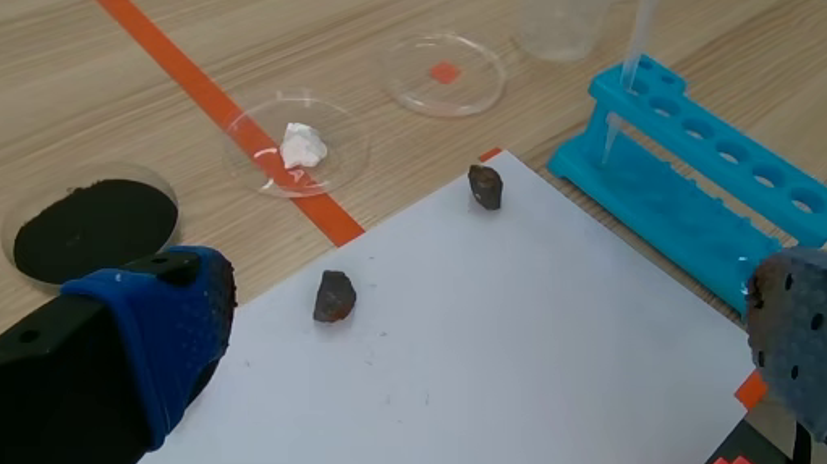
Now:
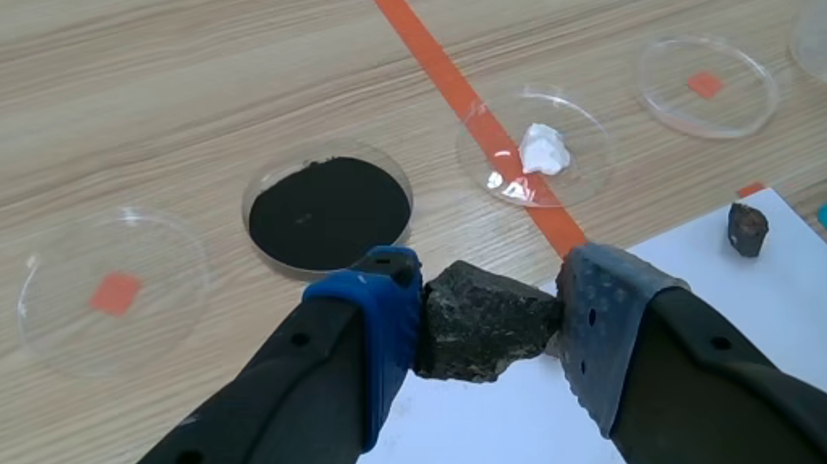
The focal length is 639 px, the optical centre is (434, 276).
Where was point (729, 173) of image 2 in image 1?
[472, 143]
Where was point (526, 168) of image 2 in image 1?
[287, 164]
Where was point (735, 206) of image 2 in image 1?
[472, 167]
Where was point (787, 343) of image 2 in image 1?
[530, 274]
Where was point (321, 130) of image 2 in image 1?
[83, 157]
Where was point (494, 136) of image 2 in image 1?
[257, 140]
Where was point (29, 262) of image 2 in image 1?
out of view
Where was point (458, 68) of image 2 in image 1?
[218, 85]
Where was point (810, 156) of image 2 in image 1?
[537, 120]
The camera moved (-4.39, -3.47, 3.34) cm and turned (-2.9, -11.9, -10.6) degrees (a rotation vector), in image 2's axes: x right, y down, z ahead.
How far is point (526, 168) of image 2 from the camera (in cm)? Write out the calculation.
In image 1: (287, 164)
Lens distortion: small
With the camera's turn undone = (287, 164) rotated by (2.9, 11.9, 10.6) degrees = (446, 120)
Shift in x = 446 - 526 = -80 px
Pixels from centre = 446 - 434 = 12 px
Depth = (focal length * move right - pixels from centre * move ahead) / shift = (639 * (-4.39) - 12 * 3.34) / (-80) = (-2805.21 - 40.08) / (-80) = -2845.29 / (-80) = 35.6 cm
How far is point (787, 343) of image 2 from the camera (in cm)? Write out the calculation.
In image 1: (530, 274)
Lens distortion: small
With the camera's turn undone = (530, 274) rotated by (2.9, 11.9, 10.6) degrees = (673, 272)
Shift in x = 673 - 787 = -114 px
Pixels from centre = 673 - 434 = 239 px
Depth = (focal length * move right - pixels from centre * move ahead) / shift = (639 * (-4.39) - 239 * 3.34) / (-114) = (-2805.21 - 798.26) / (-114) = -3603.47 / (-114) = 31.6 cm
